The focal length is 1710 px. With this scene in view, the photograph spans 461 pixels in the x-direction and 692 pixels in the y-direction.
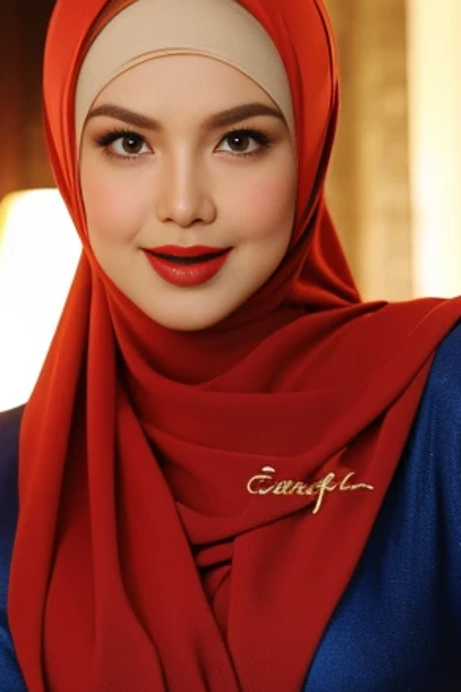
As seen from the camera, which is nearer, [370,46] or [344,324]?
[344,324]

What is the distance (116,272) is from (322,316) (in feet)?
0.55

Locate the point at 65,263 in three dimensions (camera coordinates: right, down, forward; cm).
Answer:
(-30, -15, 306)

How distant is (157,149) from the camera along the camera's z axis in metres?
1.17

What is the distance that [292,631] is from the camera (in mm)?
1129

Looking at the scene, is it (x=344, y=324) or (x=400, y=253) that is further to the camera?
(x=400, y=253)

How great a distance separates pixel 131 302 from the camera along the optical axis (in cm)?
126

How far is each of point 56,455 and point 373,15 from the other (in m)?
2.13

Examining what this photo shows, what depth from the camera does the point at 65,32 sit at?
49.1 inches

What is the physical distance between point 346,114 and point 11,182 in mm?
1125

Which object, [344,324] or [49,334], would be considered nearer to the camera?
[344,324]

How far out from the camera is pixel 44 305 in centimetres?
308

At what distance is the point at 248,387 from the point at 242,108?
21 centimetres

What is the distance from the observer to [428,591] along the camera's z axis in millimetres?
1156

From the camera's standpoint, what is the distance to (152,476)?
1.23 meters

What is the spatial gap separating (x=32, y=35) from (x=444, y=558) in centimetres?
320

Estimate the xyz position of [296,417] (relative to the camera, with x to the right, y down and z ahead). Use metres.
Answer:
(0.05, 0.05, 1.23)

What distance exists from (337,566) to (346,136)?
2179mm

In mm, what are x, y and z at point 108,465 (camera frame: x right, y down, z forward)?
(-88, 86, 1230)

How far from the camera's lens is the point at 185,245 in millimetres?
1159

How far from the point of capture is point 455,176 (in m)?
3.17
